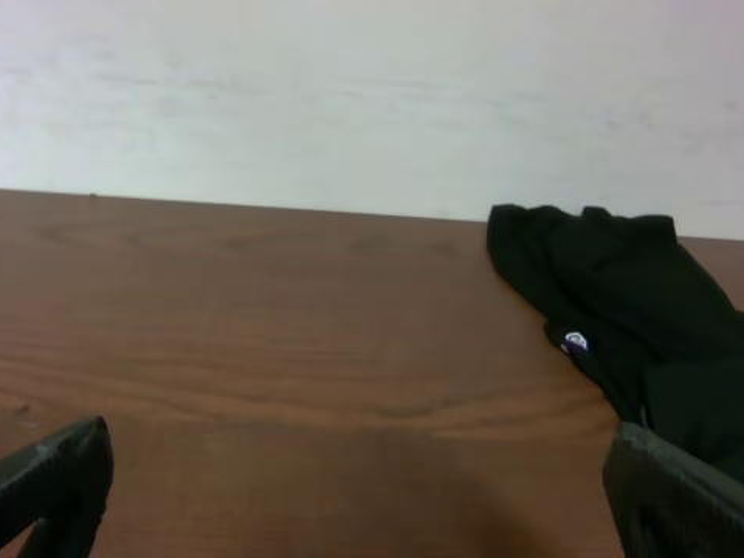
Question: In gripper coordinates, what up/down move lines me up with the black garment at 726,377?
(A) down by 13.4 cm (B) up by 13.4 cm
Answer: A

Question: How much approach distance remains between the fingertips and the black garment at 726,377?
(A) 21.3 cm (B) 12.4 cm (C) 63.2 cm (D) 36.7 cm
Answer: A

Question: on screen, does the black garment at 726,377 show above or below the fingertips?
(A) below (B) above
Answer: B

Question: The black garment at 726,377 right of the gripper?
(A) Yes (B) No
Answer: A

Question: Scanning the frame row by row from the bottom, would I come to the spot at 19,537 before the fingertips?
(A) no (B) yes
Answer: B

